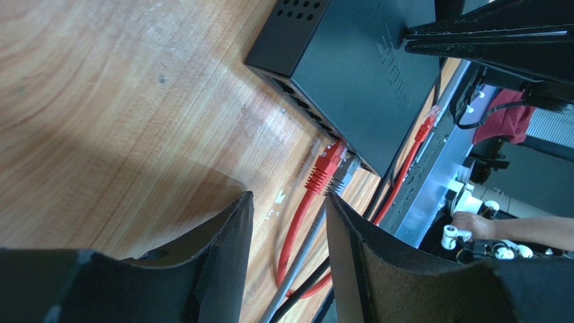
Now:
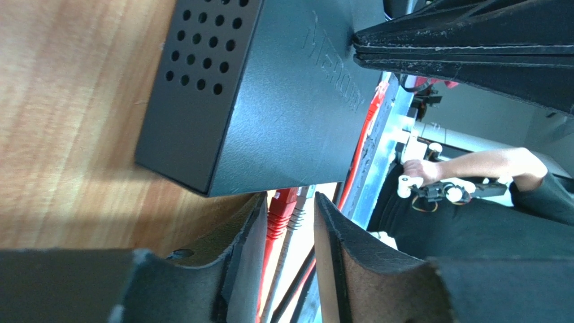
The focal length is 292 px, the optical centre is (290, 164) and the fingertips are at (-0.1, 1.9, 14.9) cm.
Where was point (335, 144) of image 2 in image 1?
[380, 125]
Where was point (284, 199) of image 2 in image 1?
[329, 157]
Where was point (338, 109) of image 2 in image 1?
[385, 98]
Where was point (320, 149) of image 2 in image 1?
[368, 115]
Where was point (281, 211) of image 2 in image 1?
[325, 167]
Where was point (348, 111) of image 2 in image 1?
[395, 104]
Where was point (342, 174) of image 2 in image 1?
[383, 164]
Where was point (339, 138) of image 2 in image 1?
[384, 122]
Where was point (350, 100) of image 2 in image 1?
[397, 94]
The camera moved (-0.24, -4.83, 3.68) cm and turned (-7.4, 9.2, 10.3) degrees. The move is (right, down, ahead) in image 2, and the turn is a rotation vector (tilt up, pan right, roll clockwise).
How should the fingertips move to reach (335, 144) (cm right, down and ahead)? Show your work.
In image 1: (380, 125)
Lens distortion: small
Without the rotation = (380, 125) rotated by (7.4, -9.2, -10.3) degrees = (321, 76)
Disparity in y = 76 - 144 = -68 px
Pixels from centre = 76 - 164 = -88 px
Depth = (focal length · move down - pixels from centre · move ahead) / disparity = (292 · (-4.83) - (-88) · 3.68) / (-68) = (-1410.36 - (-323.84)) / (-68) = -1086.52 / (-68) = 16.0 cm
Right of the camera = (x - centre x) · depth / focal length = (335 - 290) · 16.0 / 292 = 2.5 cm
Down from the camera = (y - centre y) · depth / focal length = (144 - 164) · 16.0 / 292 = -1.1 cm
From the fingertips = (right, down, depth) - fingertips = (2.5, -1.1, 16.0) - (-0.1, 1.9, 14.9) = (2.6, -3.0, 1.1) cm
If I closed now, would that point be between the fingertips? no
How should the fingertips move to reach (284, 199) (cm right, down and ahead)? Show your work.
In image 1: (329, 157)
Lens distortion: small
Without the rotation = (329, 157) rotated by (7.4, -9.2, -10.3) degrees = (277, 117)
Disparity in y = 117 - 199 = -82 px
Pixels from centre = 117 - 164 = -47 px
Depth = (focal length · move down - pixels from centre · move ahead) / disparity = (292 · (-4.83) - (-47) · 3.68) / (-82) = (-1410.36 - (-172.96)) / (-82) = -1237.4 / (-82) = 15.1 cm
Right of the camera = (x - centre x) · depth / focal length = (284 - 290) · 15.1 / 292 = -0.3 cm
Down from the camera = (y - centre y) · depth / focal length = (199 - 164) · 15.1 / 292 = 1.8 cm
From the fingertips = (right, down, depth) - fingertips = (-0.3, 1.8, 15.1) - (-0.1, 1.9, 14.9) = (-0.2, -0.1, 0.2) cm
If I closed now, would that point be between the fingertips? yes
